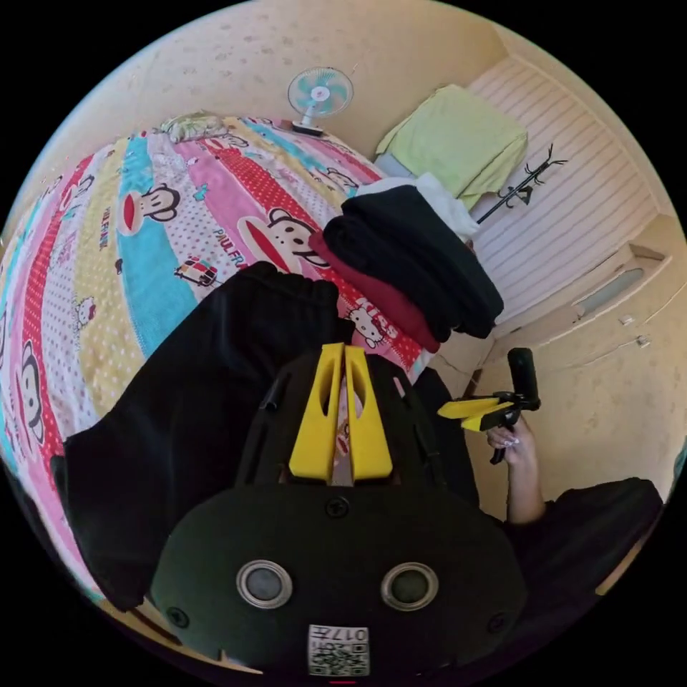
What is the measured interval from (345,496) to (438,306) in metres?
0.379

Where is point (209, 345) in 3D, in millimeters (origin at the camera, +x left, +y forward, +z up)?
(188, 236, 9)

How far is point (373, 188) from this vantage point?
486 mm

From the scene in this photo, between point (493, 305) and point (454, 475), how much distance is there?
369 mm

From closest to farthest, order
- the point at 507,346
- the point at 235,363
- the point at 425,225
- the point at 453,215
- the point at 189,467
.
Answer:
the point at 189,467 < the point at 235,363 < the point at 425,225 < the point at 453,215 < the point at 507,346

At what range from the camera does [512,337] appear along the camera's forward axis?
6.193 ft

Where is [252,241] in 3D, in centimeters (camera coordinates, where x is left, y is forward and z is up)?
(19.8, 35.4, 22.8)

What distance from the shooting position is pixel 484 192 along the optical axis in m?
1.259

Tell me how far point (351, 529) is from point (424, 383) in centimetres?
44.3

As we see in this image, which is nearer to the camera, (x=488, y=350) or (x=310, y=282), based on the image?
(x=310, y=282)

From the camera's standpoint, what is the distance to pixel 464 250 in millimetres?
384

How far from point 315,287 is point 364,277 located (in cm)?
13.0

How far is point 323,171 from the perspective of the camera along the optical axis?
612mm

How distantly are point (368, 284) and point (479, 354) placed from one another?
2.008 metres

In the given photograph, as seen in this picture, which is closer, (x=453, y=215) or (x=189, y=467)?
(x=189, y=467)

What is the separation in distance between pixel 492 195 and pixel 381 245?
215.9cm

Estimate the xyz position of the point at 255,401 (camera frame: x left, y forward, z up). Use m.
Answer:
(0.121, 0.244, -0.064)

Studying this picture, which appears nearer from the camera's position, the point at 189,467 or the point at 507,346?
the point at 189,467

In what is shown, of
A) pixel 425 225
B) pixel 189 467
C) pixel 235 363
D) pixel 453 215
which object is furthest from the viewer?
pixel 453 215

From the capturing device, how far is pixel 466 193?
4.274 ft

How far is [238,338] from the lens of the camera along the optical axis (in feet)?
0.828

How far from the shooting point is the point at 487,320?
1.129ft

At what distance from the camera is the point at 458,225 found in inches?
19.72
